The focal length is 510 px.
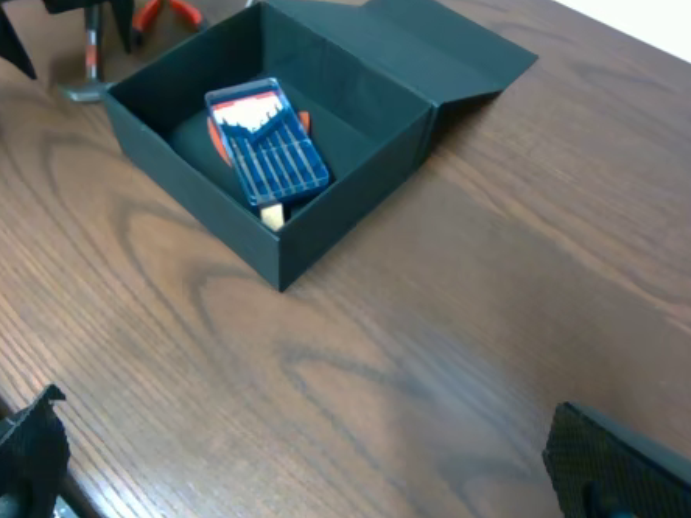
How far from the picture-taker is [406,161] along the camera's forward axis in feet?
1.442

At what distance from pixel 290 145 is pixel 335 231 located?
9.3 centimetres

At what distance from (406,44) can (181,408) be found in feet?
1.397

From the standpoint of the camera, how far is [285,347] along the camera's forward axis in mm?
373

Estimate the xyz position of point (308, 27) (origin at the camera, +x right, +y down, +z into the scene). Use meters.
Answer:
(-0.033, -0.206, 0.446)

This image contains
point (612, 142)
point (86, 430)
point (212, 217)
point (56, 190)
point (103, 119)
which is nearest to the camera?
point (86, 430)

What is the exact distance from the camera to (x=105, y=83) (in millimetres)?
484

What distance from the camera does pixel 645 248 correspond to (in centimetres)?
46.3

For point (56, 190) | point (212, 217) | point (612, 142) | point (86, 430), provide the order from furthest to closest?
point (612, 142), point (56, 190), point (212, 217), point (86, 430)

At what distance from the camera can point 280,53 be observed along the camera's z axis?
48.7 centimetres

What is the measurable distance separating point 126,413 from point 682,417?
0.397 meters

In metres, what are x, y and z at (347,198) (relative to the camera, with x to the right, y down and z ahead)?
(0.001, -0.046, 0.385)

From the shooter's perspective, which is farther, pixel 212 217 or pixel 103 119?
pixel 103 119

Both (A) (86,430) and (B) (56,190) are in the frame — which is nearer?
(A) (86,430)

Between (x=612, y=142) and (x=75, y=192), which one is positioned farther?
(x=612, y=142)

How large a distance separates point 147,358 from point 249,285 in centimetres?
9.4

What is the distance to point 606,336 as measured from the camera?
1.352ft

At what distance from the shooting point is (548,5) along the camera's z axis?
0.646 metres

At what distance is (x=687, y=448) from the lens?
1.224 ft

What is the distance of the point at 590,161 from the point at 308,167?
0.283m

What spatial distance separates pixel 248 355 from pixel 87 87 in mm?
323

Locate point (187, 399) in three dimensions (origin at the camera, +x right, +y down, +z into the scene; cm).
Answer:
(-11.1, 9.8, 34.4)

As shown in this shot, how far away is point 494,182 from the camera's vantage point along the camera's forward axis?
1.584 ft
